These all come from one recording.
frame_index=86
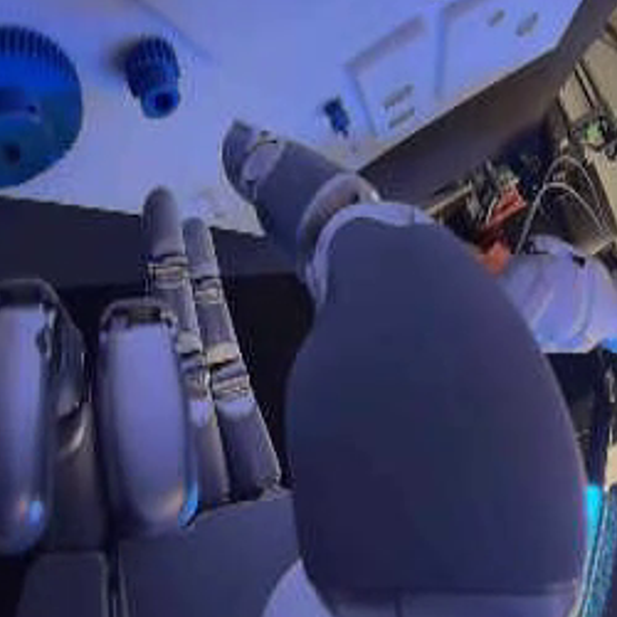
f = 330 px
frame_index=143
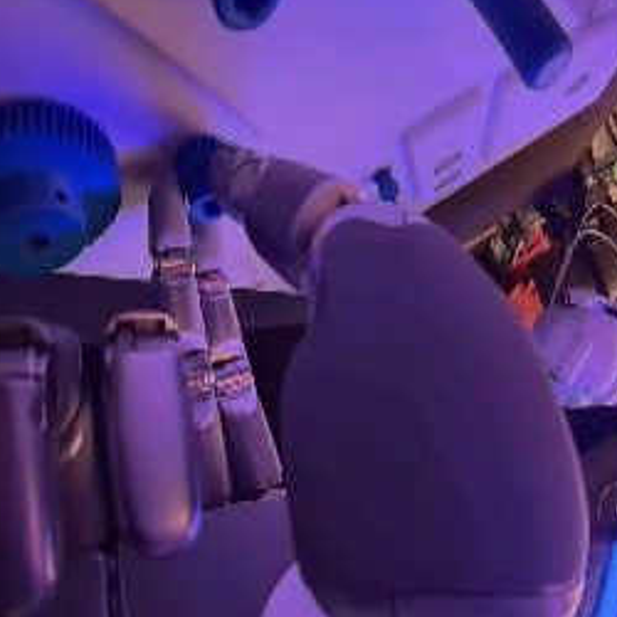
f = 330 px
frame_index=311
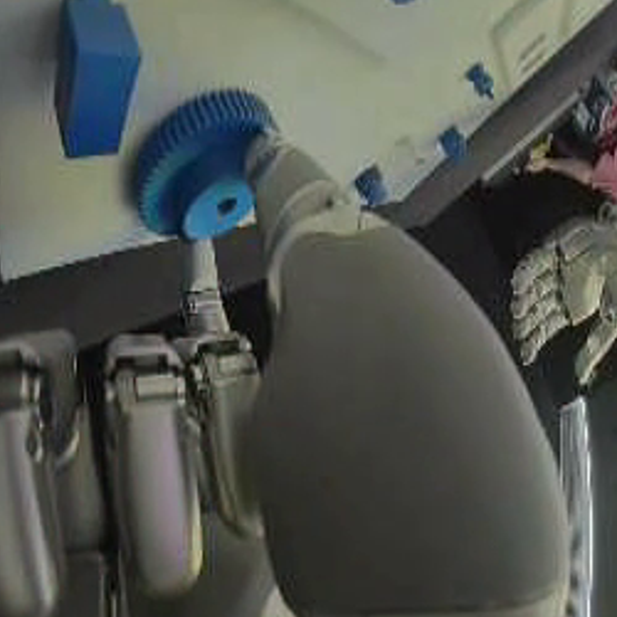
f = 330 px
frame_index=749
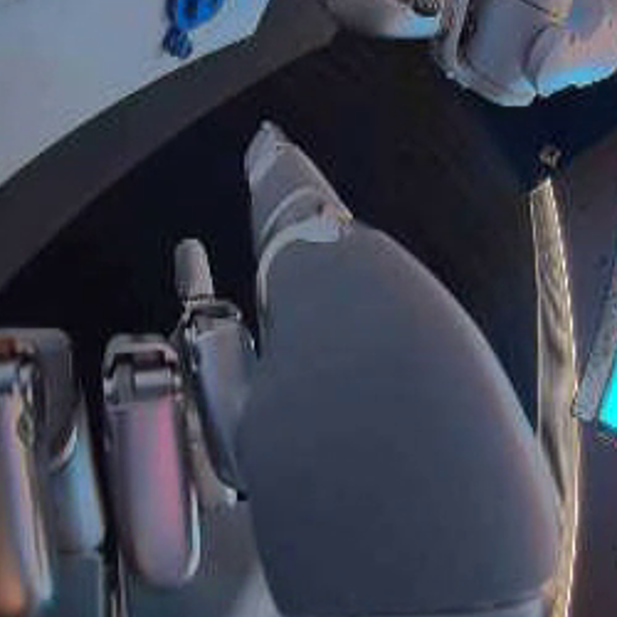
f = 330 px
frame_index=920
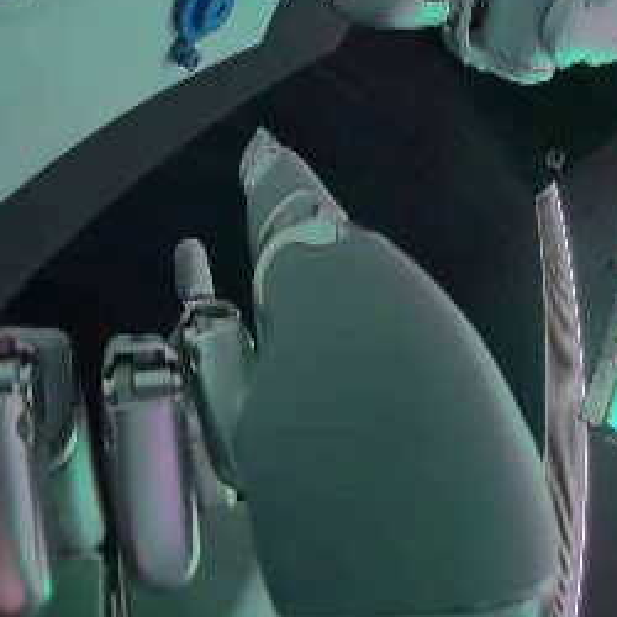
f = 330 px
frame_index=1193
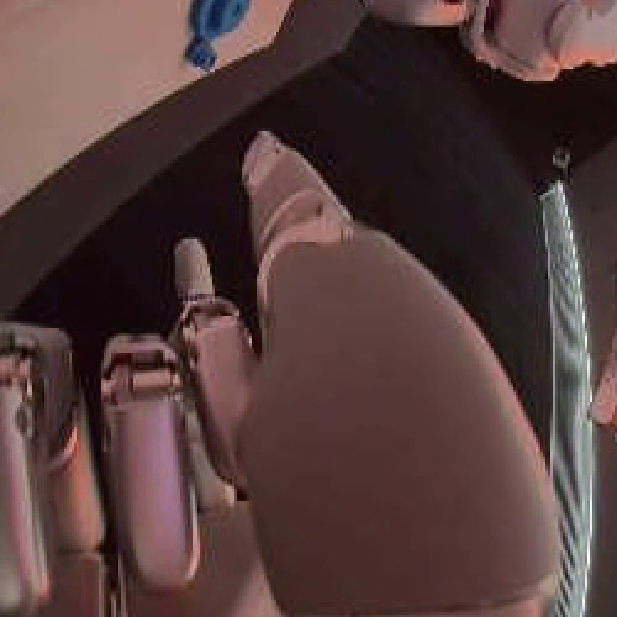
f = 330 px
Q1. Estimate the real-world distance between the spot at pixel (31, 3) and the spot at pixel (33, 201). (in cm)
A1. 13.9 cm.

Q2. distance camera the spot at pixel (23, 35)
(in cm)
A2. 9.5 cm.

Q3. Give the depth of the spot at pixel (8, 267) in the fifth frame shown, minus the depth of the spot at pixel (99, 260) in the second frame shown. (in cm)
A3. 6.3 cm.

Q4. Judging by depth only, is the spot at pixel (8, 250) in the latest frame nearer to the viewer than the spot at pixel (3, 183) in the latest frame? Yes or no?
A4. No.

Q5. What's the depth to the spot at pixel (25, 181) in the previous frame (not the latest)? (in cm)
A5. 17.2 cm.

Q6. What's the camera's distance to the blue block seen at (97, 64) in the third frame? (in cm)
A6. 4.4 cm.

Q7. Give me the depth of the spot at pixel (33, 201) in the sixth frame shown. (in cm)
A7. 18.7 cm.

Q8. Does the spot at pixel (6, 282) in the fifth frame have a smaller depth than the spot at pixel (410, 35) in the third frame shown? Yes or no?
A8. No.

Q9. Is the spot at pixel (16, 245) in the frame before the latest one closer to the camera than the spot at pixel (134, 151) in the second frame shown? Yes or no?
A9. No.

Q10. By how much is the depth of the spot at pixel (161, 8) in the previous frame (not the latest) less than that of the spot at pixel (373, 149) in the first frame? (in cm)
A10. 13.8 cm.

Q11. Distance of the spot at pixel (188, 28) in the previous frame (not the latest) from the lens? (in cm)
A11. 21.1 cm.

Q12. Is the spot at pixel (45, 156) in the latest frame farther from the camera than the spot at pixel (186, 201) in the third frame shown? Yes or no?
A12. Yes.

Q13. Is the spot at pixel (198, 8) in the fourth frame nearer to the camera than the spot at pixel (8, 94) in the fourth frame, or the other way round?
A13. The spot at pixel (8, 94) in the fourth frame.

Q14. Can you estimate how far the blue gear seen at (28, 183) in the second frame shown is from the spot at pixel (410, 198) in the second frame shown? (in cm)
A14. 26.2 cm.

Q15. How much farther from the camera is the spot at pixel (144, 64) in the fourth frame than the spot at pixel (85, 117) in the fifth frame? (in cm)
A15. 3.6 cm.

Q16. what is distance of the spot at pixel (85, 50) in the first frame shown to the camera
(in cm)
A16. 9.2 cm.

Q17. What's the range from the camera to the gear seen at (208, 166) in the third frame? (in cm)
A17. 10.5 cm.

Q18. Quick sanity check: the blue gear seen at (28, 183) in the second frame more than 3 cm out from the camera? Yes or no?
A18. Yes.

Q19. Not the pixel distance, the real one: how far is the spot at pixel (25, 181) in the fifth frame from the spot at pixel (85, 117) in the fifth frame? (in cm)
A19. 5.7 cm.

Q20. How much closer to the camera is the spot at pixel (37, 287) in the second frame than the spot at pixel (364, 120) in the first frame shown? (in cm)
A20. 11.0 cm.

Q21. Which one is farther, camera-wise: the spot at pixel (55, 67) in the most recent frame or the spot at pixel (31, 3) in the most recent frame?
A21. The spot at pixel (55, 67) in the most recent frame.

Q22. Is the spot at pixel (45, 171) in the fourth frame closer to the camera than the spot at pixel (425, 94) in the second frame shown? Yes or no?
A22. No.

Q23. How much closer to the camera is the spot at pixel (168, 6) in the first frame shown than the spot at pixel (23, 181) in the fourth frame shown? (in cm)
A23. 9.6 cm.

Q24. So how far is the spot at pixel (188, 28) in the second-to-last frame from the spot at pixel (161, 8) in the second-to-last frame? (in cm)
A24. 3.0 cm.

